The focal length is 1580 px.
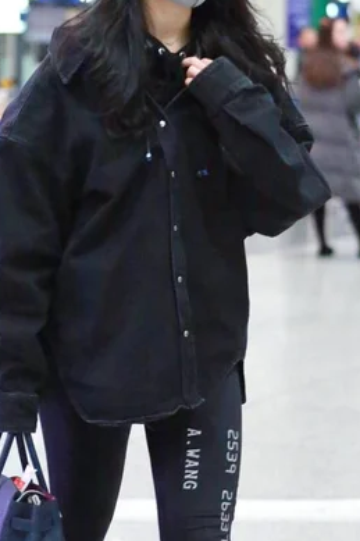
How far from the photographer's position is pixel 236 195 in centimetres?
270

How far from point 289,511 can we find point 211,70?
7.79 ft

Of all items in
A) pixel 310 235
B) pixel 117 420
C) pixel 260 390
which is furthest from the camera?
pixel 310 235

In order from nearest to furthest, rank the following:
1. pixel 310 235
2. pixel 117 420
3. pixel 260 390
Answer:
pixel 117 420, pixel 260 390, pixel 310 235

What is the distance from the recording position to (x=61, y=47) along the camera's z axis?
2621 mm

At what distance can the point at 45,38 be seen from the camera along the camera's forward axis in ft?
73.1

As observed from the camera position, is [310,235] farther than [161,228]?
Yes

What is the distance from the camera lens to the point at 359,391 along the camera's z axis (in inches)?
255

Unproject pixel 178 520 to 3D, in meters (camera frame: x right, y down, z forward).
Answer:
(0.00, 0.42, 2.65)

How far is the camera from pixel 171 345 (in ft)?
8.54

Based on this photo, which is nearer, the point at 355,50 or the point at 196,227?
the point at 196,227

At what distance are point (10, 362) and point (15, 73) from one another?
20.0 m

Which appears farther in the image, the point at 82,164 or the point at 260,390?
the point at 260,390

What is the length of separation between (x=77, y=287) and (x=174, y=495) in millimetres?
387

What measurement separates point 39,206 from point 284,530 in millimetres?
2183

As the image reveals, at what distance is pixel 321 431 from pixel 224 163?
318 cm

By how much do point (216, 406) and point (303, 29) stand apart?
12784 millimetres

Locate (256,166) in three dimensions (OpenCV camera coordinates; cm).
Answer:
(13, -17, 260)

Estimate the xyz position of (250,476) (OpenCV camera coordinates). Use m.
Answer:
(0.23, 0.66, 5.11)

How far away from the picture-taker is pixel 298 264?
34.7 feet

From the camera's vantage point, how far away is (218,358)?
266 centimetres

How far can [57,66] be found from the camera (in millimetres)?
2597

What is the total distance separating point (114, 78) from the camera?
2.59 m
